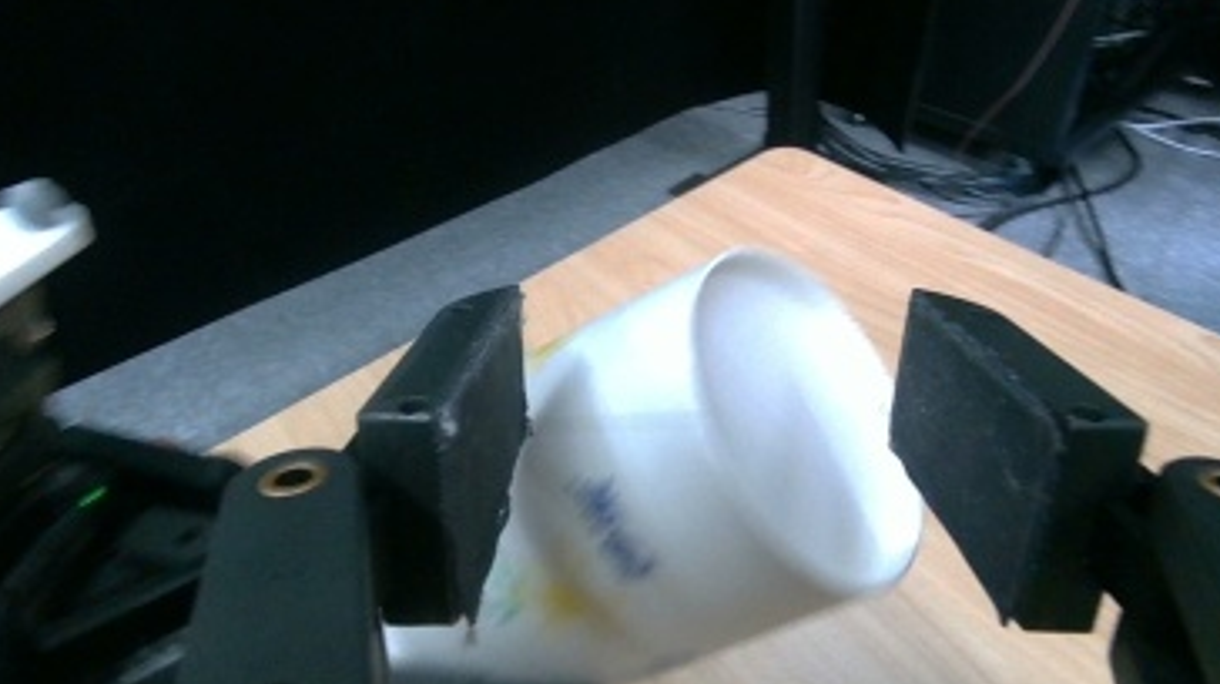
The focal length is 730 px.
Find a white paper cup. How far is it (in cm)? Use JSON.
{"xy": [715, 504], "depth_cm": 10.8}
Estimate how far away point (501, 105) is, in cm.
128.3
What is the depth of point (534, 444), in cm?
12.6
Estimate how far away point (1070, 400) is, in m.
0.070
